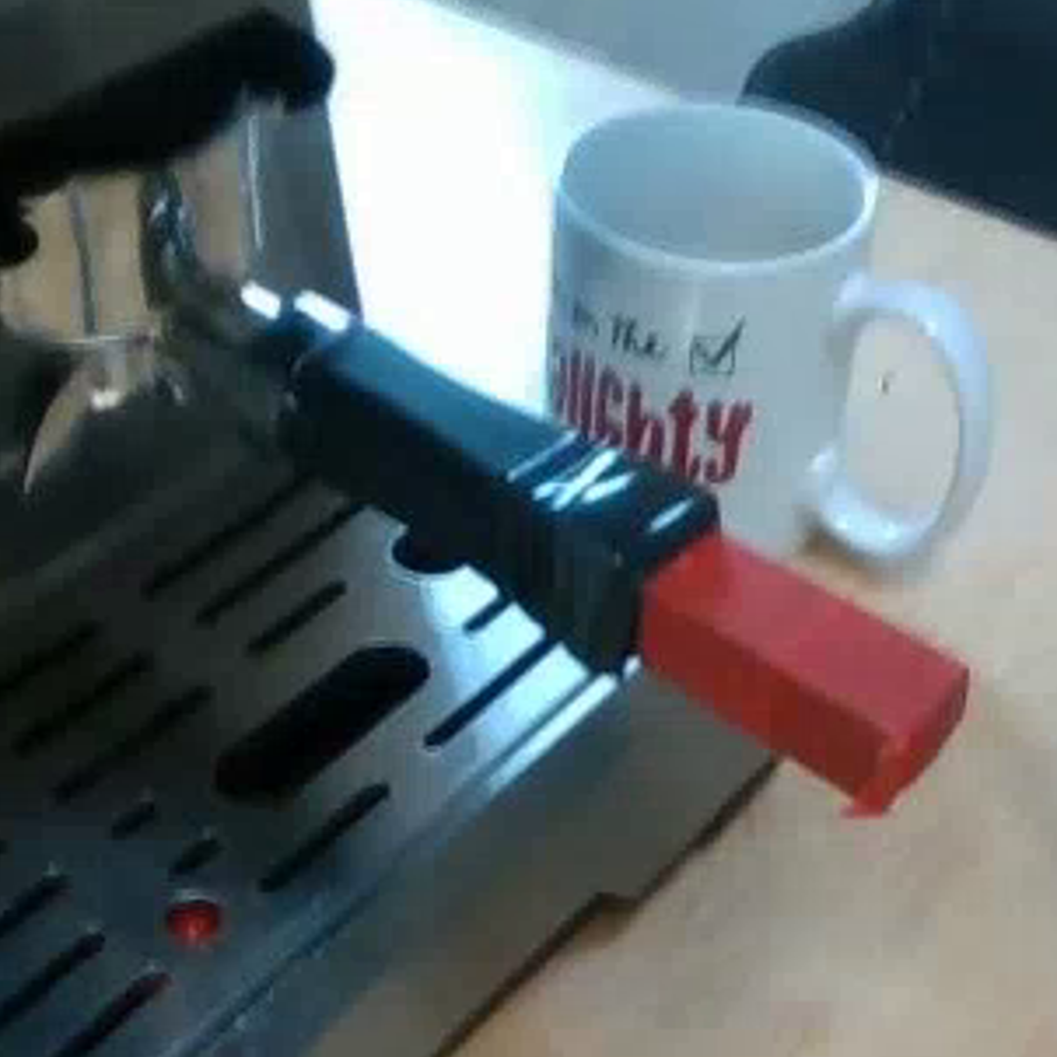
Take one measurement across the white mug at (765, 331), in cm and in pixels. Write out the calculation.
True size ≈ 10.4 cm
Endpoints: (551, 323), (977, 340)
Apparent size = sqrt((977 - 551)^2 + (340 - 323)^2) = 426 px
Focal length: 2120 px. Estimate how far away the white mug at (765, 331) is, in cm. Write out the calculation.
Depth = focal length * true size / apparent size = 2120 * 10.4 / 426 = 51.8 cm
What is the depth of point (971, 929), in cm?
47.5
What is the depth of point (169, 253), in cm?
34.4
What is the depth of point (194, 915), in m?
0.392
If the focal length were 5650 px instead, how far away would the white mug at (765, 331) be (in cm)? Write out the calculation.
Depth = focal length * true size / apparent size = 5650 * 10.4 / 426 = 137.9 cm
